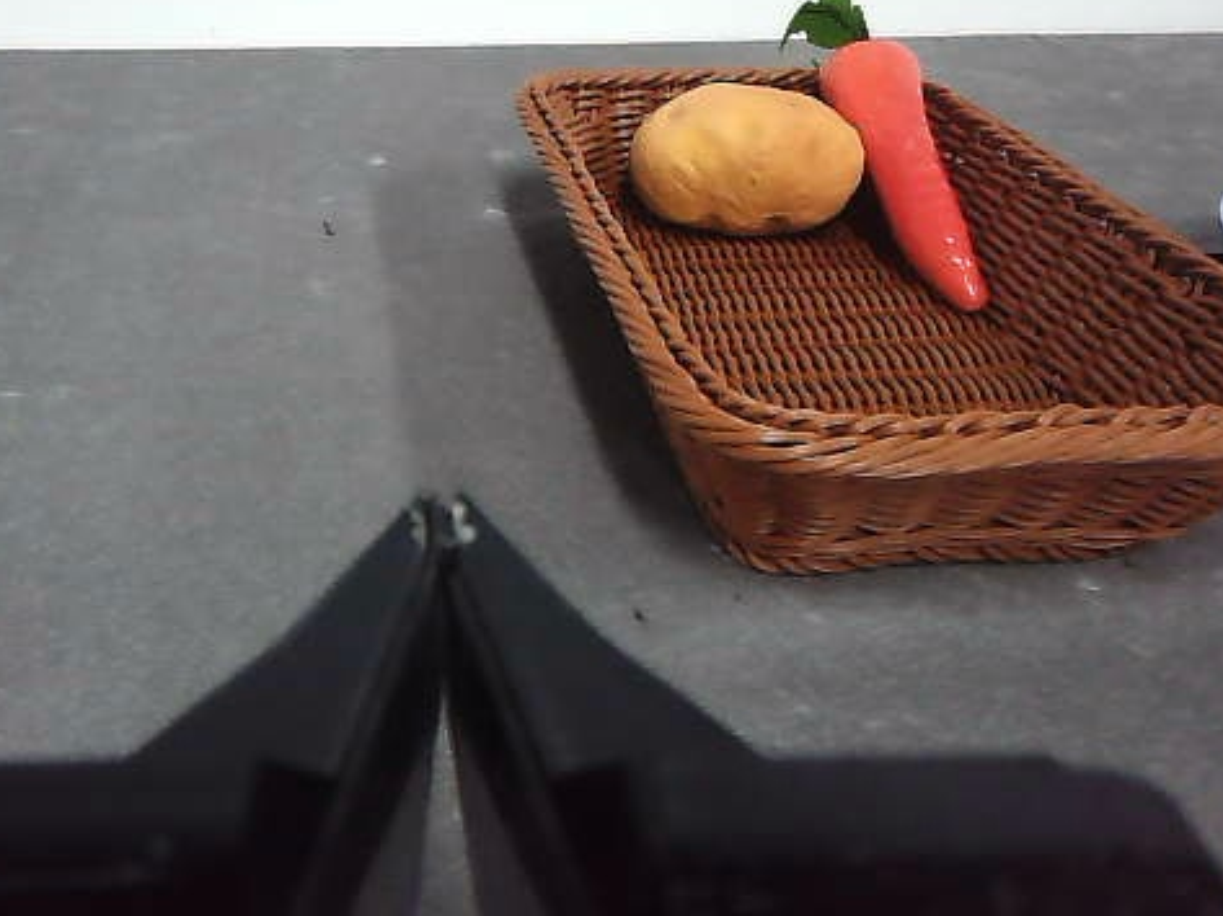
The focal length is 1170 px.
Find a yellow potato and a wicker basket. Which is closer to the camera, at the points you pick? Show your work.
Yellow potato: at (740, 159), depth: about 46.3 cm
Wicker basket: at (854, 423), depth: about 27.8 cm
Depths: 27.8 < 46.3
Closer: wicker basket
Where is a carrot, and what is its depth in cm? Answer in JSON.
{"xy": [872, 76], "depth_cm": 49.7}
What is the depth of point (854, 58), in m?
0.506
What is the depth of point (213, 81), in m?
0.694
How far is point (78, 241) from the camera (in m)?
0.499
